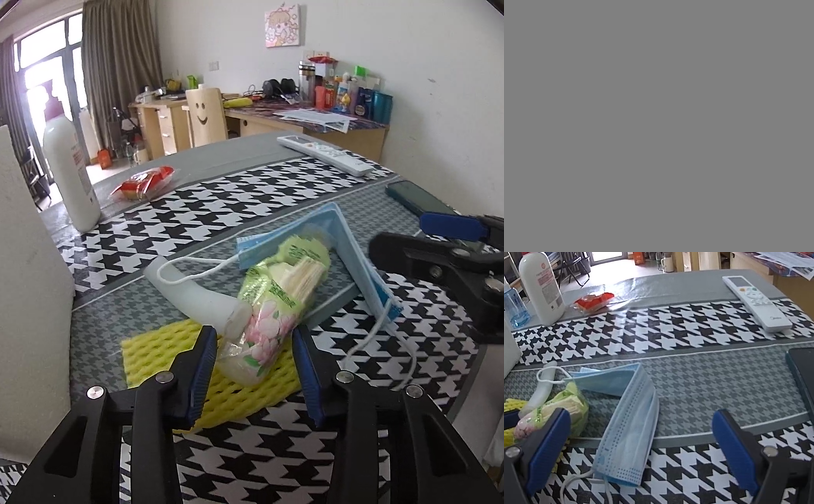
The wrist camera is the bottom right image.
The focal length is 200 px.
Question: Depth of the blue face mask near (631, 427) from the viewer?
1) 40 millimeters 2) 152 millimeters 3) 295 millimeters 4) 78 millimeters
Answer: 2)

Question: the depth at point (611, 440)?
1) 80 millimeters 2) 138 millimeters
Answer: 2)

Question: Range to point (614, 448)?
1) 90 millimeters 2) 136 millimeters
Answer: 2)

